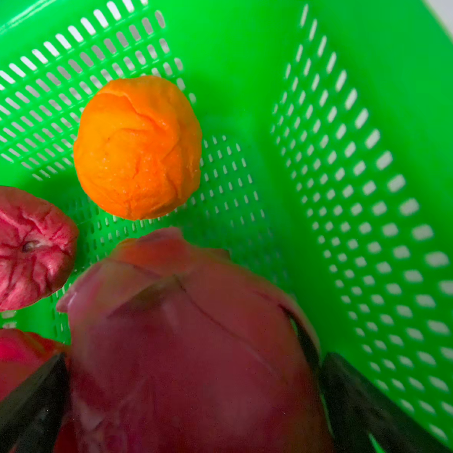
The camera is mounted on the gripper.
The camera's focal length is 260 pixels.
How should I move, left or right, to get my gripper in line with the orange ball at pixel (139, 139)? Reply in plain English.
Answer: To bring the tool in line with the orange ball at pixel (139, 139), nudge it left.
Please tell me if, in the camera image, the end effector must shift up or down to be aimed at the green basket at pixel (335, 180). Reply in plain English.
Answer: In the wrist camera frame, the gripper points at the green basket at pixel (335, 180) by going up.
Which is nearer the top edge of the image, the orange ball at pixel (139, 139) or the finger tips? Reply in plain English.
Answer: The orange ball at pixel (139, 139) is nearer the top of the image than the finger tips.
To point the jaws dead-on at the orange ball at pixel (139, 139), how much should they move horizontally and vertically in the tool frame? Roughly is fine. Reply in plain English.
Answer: The sideways and vertical offset from the gripper's axis to the orange ball at pixel (139, 139) is 3 cm to the left and 7 cm up.
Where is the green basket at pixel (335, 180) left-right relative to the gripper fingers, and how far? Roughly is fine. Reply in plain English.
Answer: The sideways correction needed to align the end effector with the green basket at pixel (335, 180) is 6 cm to the right.
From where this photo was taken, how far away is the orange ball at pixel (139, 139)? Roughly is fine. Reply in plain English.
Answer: The z-distance from the camera to the orange ball at pixel (139, 139) is 12 cm.
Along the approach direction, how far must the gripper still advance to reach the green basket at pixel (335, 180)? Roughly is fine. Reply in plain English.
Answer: Along where the gripper points, the separation between its tips and the green basket at pixel (335, 180) is 5 cm.
